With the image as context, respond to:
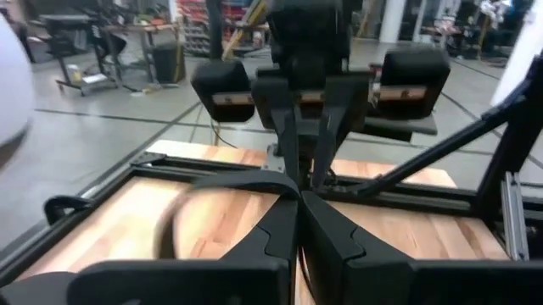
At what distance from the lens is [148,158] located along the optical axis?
2.103 ft

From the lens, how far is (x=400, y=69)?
186mm

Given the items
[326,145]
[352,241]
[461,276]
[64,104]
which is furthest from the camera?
[64,104]

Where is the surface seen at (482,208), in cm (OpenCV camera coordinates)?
(39.1, 10.1, 51.0)

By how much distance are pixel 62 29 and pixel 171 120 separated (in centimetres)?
200.5

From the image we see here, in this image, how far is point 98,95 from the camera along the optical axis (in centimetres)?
374.3

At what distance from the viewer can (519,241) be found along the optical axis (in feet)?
1.435

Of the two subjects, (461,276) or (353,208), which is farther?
(353,208)

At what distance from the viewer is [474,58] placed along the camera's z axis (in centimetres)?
480.5

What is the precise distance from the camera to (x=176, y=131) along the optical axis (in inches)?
110.69

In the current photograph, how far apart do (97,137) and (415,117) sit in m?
3.042

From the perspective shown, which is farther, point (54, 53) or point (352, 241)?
point (54, 53)

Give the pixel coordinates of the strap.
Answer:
(284,185)

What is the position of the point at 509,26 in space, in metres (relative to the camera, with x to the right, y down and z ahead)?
(3.825, -2.088, 4.417)

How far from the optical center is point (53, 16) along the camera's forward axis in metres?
3.325

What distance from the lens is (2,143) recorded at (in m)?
0.188

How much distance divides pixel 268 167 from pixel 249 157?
90mm

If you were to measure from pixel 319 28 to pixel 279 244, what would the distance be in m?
0.169
